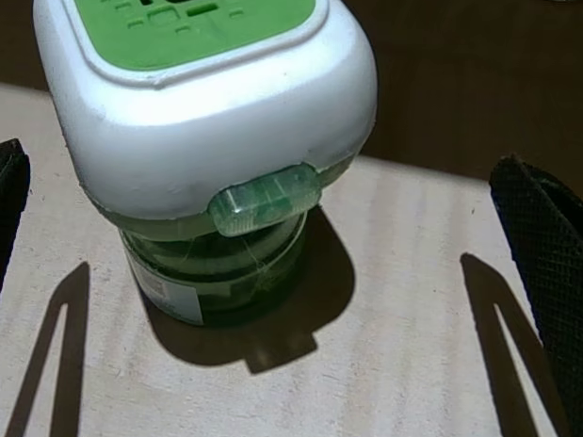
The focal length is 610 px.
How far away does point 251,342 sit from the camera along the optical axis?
0.145 metres

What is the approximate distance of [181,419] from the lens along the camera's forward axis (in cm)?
13.4

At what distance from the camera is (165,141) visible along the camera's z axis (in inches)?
3.16

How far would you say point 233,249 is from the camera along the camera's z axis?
0.391 ft

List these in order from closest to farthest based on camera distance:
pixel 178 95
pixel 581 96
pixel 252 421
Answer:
pixel 178 95 → pixel 252 421 → pixel 581 96

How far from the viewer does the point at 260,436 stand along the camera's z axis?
0.133m

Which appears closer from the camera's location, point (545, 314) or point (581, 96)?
point (545, 314)

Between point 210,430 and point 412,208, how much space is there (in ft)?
0.254

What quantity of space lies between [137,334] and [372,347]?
0.182 feet

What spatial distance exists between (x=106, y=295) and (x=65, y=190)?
3.7cm

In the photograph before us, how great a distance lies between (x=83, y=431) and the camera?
13.1 centimetres

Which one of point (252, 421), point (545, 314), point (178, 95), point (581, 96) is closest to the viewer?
point (178, 95)

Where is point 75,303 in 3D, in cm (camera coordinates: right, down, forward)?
(-5.4, 2.2, 14.8)

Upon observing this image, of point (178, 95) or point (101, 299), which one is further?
point (101, 299)

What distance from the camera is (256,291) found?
0.447 feet

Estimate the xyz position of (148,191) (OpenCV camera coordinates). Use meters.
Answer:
(-0.020, -0.004, 0.083)

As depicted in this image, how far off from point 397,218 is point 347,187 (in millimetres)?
16

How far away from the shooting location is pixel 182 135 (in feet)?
0.264

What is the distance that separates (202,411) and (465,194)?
0.089 metres

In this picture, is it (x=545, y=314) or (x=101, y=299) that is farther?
(x=101, y=299)

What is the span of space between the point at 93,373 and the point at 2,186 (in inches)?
2.34

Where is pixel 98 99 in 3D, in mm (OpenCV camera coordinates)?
(-27, -16, 80)

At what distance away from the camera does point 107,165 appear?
0.267ft
